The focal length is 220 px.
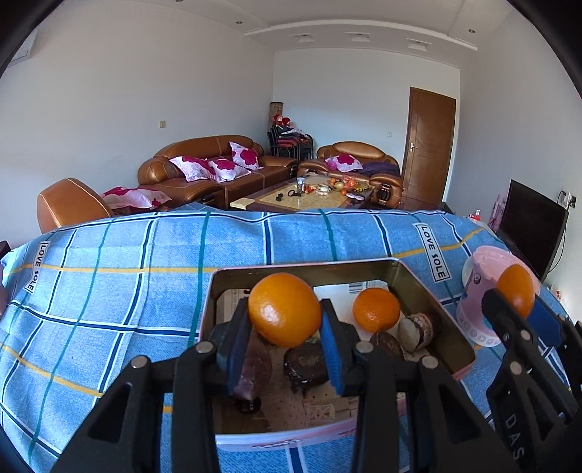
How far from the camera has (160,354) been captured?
159mm

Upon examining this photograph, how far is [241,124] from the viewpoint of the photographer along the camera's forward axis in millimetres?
3205

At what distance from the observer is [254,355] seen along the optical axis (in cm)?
12.6

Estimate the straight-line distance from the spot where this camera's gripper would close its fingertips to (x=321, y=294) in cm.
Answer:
10.8

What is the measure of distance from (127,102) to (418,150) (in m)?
4.33

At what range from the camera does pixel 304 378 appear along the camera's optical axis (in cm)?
13.4

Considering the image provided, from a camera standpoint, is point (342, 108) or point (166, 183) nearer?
point (166, 183)

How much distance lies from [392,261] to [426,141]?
411.8 centimetres

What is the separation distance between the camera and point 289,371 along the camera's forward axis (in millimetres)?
138

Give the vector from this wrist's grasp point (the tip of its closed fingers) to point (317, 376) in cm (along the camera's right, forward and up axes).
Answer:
(2.3, 0.6, -5.4)

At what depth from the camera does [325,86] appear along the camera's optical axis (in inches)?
127.78

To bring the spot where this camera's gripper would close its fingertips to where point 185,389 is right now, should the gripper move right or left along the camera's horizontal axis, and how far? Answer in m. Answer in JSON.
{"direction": "left", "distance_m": 0.030}

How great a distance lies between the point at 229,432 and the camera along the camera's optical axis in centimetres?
11.0

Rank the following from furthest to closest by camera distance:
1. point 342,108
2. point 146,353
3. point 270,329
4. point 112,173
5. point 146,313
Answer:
point 342,108 → point 112,173 → point 146,313 → point 146,353 → point 270,329

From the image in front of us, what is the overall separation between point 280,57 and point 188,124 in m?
2.65

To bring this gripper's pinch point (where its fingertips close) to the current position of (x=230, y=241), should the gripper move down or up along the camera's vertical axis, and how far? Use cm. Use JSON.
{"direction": "up", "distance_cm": 4.4}

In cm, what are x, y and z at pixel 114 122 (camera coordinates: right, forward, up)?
(-169.7, 145.9, 126.5)

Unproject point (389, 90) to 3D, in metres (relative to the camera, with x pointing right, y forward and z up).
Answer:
(1.832, 2.854, 2.768)

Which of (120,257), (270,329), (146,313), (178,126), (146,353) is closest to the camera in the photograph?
(270,329)

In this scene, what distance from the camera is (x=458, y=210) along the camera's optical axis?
8.888ft

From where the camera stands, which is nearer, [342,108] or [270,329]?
[270,329]

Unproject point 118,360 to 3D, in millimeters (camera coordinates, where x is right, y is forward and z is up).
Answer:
(-150, 141, -101)

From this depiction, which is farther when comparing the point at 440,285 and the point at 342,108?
the point at 342,108

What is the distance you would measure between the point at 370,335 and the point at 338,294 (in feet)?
0.20

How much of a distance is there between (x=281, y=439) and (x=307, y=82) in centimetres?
459.2

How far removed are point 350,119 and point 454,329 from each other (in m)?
4.15

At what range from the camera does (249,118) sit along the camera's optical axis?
332.3 cm
